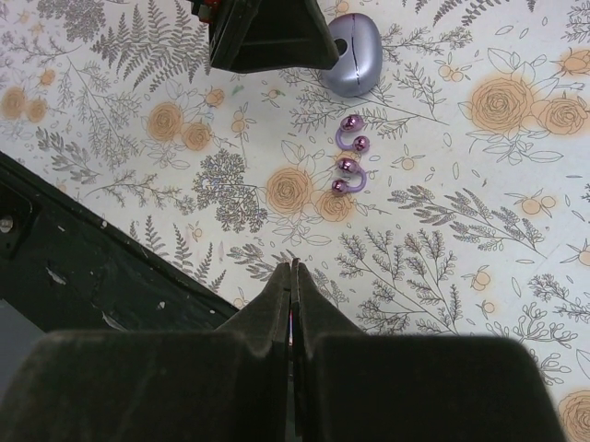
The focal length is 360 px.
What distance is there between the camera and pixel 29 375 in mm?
32

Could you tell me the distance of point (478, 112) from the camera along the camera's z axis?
267mm

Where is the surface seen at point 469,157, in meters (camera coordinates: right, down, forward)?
(0.128, -0.050, 0.265)

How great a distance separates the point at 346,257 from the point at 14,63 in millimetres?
451

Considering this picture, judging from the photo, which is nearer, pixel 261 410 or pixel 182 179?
pixel 261 410

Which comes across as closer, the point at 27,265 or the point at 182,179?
the point at 182,179

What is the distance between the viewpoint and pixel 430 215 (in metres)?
0.27

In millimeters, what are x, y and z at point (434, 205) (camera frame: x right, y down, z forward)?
(104, -14, 269)

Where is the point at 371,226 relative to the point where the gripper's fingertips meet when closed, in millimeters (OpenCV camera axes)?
(60, -18, 132)

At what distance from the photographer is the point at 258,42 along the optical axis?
19.9 centimetres

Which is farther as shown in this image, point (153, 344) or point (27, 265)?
point (27, 265)

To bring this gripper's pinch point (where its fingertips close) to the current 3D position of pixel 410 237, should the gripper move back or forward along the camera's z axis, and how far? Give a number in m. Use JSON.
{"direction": "forward", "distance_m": 0.123}

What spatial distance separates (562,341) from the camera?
23.7 centimetres

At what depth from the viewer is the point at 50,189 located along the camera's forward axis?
0.39m

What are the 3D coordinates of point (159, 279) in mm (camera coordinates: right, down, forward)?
(-127, 51, 336)

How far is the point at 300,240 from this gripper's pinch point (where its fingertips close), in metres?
0.15

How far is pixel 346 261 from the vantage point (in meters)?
0.28

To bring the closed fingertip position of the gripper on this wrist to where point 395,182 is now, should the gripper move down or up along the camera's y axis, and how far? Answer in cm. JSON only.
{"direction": "up", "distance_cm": 5.2}

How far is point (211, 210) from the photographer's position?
1.064 feet

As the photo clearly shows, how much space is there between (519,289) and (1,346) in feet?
1.62

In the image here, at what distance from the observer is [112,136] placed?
0.37 meters

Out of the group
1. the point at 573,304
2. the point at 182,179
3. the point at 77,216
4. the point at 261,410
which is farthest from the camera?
the point at 77,216

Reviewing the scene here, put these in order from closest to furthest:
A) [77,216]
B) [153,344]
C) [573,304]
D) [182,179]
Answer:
[153,344] < [573,304] < [182,179] < [77,216]

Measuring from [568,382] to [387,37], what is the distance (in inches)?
11.11

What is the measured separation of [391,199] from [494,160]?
78mm

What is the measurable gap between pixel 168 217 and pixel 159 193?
0.085 ft

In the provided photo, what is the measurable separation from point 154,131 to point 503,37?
0.31 m
